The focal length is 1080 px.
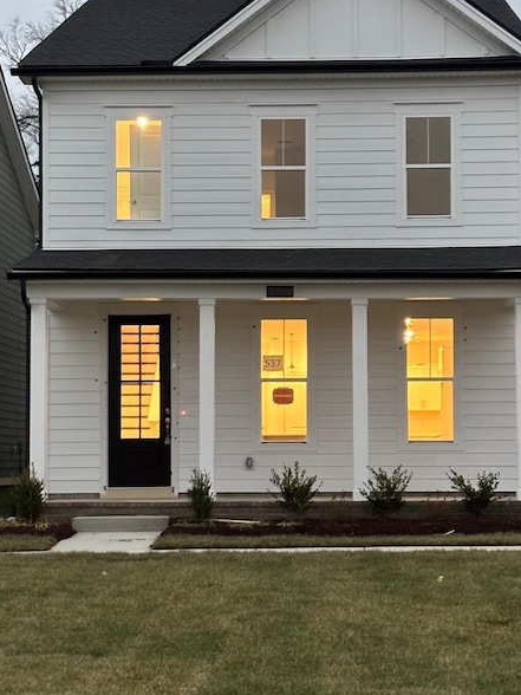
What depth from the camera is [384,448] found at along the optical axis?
44.2ft

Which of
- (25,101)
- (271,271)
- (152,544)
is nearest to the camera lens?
(152,544)

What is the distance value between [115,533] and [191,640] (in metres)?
5.76

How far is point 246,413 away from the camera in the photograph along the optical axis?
13554mm

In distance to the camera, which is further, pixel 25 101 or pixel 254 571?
pixel 25 101

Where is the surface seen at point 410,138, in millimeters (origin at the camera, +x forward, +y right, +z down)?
(13548, 1898, -2638)

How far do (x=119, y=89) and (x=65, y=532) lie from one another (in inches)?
222

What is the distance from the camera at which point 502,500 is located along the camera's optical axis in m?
12.9

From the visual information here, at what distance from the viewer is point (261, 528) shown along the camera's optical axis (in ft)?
37.7

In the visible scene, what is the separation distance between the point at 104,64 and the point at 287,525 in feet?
20.3

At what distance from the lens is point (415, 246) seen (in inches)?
526

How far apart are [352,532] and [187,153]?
5368 mm

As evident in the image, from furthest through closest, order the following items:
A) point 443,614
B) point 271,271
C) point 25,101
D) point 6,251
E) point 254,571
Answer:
point 25,101, point 6,251, point 271,271, point 254,571, point 443,614

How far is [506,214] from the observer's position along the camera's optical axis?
1330 cm

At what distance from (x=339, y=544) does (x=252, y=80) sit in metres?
6.26

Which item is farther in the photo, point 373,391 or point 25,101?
point 25,101

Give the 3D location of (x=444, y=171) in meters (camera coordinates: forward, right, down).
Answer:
(13.45, 2.31, -2.20)

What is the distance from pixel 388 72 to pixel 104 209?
3951mm

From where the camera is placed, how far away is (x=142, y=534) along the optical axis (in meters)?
11.7

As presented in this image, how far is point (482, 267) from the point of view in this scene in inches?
496

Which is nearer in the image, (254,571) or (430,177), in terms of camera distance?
(254,571)

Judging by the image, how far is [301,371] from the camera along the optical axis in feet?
44.8

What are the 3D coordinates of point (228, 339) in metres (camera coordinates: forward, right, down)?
(13.68, -0.40, -0.10)
